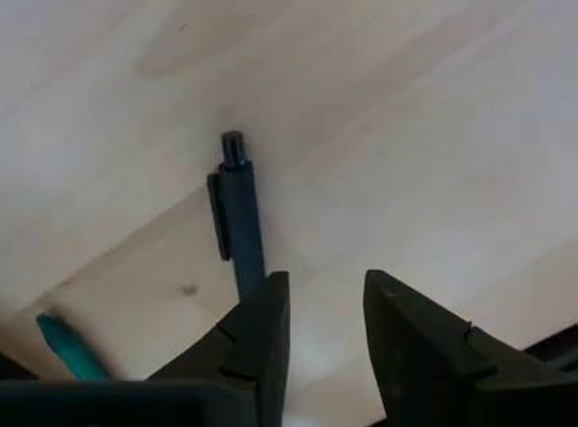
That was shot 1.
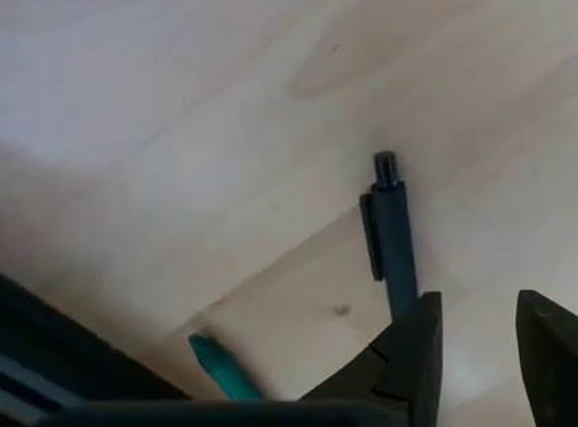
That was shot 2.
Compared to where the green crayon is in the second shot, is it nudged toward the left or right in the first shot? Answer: Left.
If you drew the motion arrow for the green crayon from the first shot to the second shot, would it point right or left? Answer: Right.
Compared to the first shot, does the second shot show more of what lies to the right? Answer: No.
